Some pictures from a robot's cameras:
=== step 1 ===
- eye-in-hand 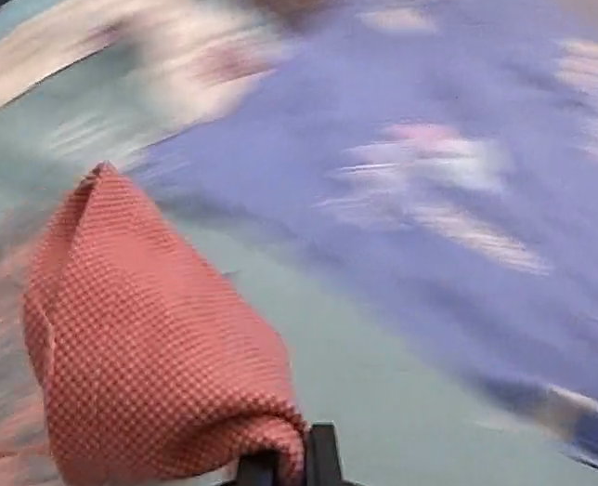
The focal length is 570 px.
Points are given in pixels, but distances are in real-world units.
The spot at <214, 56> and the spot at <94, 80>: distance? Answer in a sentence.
The spot at <94, 80> lies at a distance from the spot at <214, 56> of about 21 cm.
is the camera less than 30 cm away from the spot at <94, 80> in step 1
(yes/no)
No.
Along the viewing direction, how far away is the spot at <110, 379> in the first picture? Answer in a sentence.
Measured from the camera, the spot at <110, 379> in the first picture is 10 cm away.
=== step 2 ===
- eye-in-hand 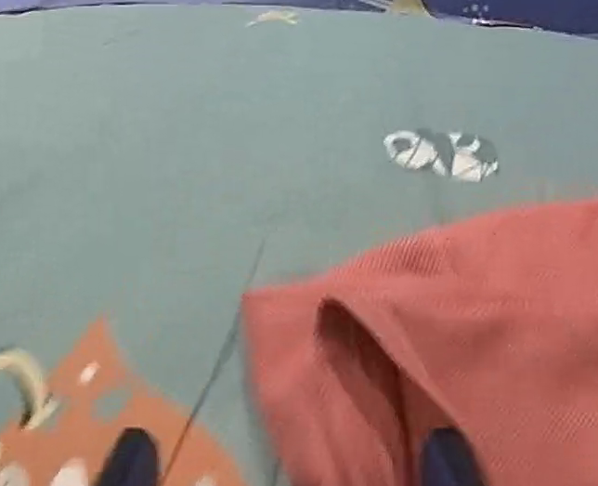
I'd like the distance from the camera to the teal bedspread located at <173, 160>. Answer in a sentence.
Relative to the camera, the teal bedspread located at <173, 160> sits at a depth of 25 cm.
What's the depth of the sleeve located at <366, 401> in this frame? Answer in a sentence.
Relative to the camera, the sleeve located at <366, 401> sits at a depth of 14 cm.
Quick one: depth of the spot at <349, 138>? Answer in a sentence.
The spot at <349, 138> sits 24 cm from the camera.
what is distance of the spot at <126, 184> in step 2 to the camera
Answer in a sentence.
The distance between the lens and the spot at <126, 184> in step 2 is 25 cm.
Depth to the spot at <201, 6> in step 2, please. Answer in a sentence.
The spot at <201, 6> in step 2 is at a depth of 35 cm.
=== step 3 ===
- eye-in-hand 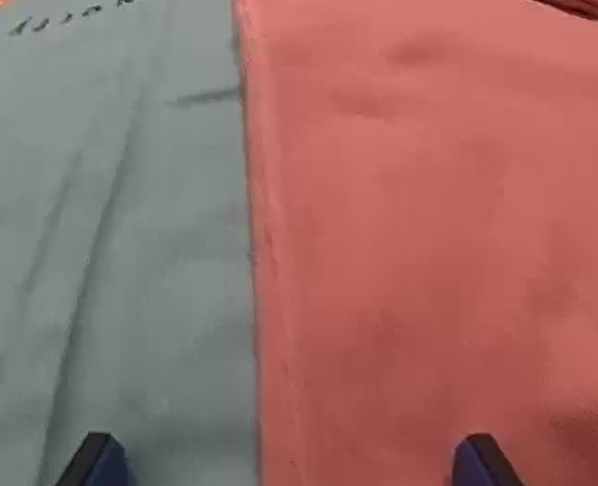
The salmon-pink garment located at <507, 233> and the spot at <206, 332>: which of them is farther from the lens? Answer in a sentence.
Of the two, the salmon-pink garment located at <507, 233> and the spot at <206, 332>, the farther is the salmon-pink garment located at <507, 233>.
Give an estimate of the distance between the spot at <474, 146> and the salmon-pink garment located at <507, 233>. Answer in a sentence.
Measured in 3D, the distance from the spot at <474, 146> to the salmon-pink garment located at <507, 233> is 4 cm.
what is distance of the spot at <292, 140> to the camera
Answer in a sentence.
Seen from the camera, the spot at <292, 140> lies at a depth of 17 cm.
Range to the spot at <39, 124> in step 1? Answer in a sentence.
Looking through the camera, the spot at <39, 124> in step 1 is about 59 cm away.
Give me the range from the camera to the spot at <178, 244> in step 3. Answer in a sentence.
The depth of the spot at <178, 244> in step 3 is 15 cm.
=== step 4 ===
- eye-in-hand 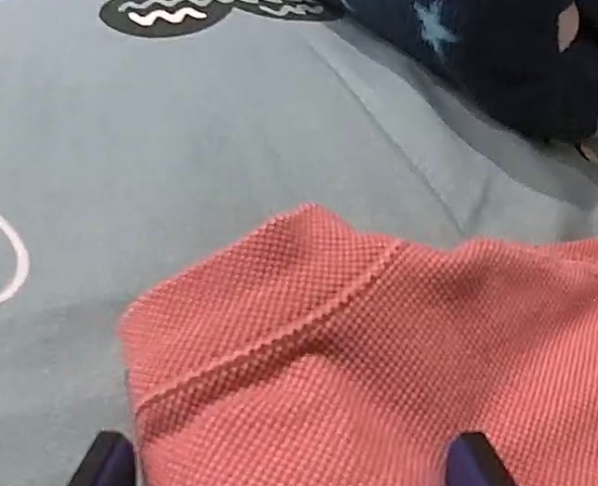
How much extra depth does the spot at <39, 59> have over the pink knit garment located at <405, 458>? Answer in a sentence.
Relative to the pink knit garment located at <405, 458>, the spot at <39, 59> is further back by 14 cm.
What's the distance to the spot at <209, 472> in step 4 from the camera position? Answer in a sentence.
Looking through the camera, the spot at <209, 472> in step 4 is about 10 cm away.
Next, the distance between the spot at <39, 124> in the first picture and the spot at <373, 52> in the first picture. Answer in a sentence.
From the spot at <39, 124> in the first picture to the spot at <373, 52> in the first picture it is 56 cm.
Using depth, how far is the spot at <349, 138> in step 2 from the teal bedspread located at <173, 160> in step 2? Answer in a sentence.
The actual distance between the spot at <349, 138> in step 2 and the teal bedspread located at <173, 160> in step 2 is close to 8 cm.
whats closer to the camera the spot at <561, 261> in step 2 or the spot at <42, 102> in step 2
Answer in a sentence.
Measured from the camera, the closer of the spot at <561, 261> in step 2 and the spot at <42, 102> in step 2 is the spot at <561, 261> in step 2.
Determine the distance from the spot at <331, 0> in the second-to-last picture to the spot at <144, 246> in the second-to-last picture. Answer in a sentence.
As the crow flies, the spot at <331, 0> in the second-to-last picture to the spot at <144, 246> in the second-to-last picture is 14 cm.
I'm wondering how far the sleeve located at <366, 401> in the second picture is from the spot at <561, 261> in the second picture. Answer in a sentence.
distance from the spot at <561, 261> in the second picture to the sleeve located at <366, 401> in the second picture is roughly 9 cm
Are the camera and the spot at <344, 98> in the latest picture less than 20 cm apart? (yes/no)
No.
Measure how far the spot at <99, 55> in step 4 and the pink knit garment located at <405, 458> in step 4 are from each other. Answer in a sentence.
The distance of the spot at <99, 55> in step 4 from the pink knit garment located at <405, 458> in step 4 is about 23 cm.
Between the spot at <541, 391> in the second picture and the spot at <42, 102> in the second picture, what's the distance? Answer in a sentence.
The distance from the spot at <541, 391> in the second picture to the spot at <42, 102> in the second picture is 30 cm.
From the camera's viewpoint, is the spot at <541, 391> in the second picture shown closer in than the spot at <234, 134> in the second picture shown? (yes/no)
Yes.
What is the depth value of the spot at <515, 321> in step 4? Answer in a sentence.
The spot at <515, 321> in step 4 sits 14 cm from the camera.
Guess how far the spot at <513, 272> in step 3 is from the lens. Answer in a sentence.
The estimated depth of the spot at <513, 272> in step 3 from the camera is 15 cm.
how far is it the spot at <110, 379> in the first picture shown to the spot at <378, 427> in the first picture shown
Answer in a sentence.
The distance of the spot at <110, 379> in the first picture shown from the spot at <378, 427> in the first picture shown is about 29 cm.
